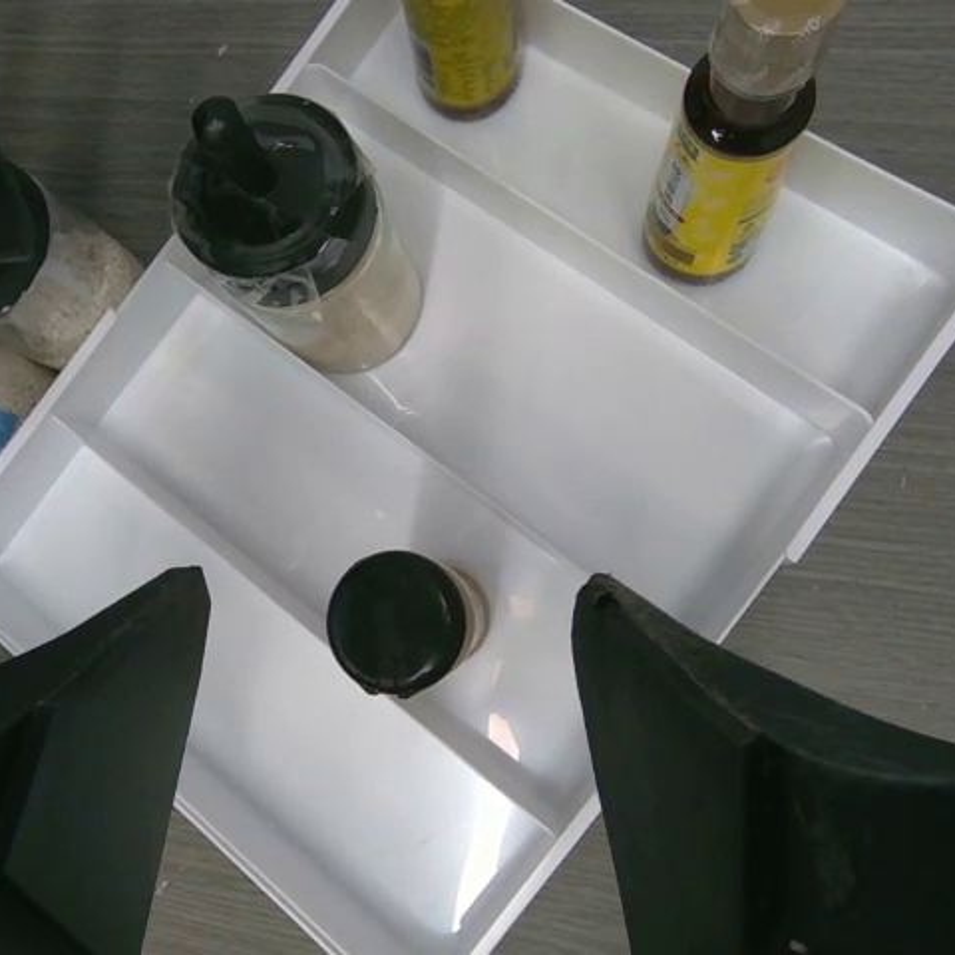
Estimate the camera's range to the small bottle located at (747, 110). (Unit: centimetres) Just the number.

23.5

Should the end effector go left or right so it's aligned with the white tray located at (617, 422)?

right

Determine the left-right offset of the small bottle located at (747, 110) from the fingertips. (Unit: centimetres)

right: 9.9

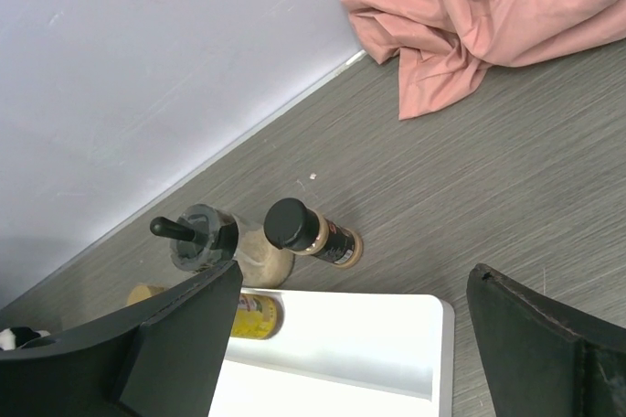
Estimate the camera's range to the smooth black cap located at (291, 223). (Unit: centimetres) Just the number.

30.6

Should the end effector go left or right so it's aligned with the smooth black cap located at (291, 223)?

left

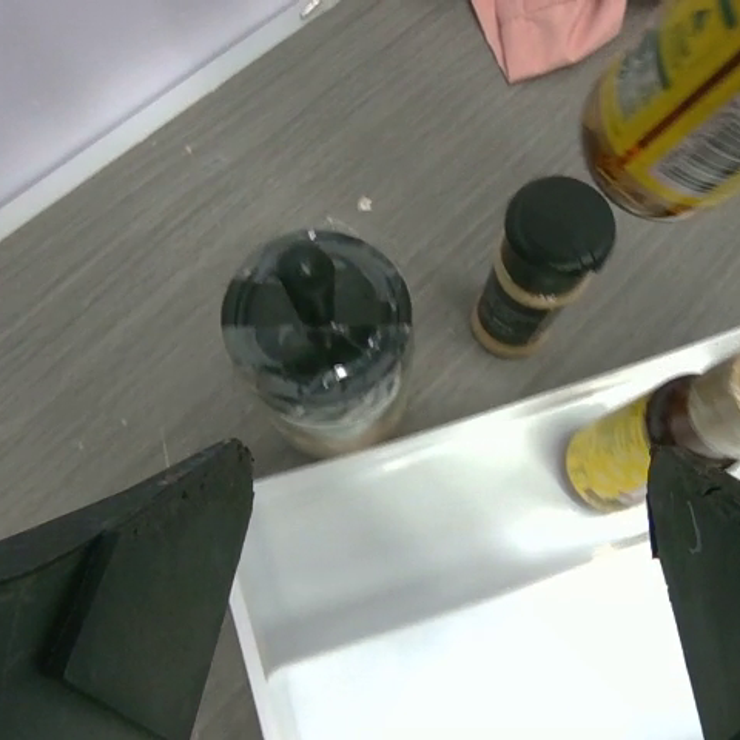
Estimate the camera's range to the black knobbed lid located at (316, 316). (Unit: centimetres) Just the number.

20.2

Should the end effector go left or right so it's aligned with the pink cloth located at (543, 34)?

right

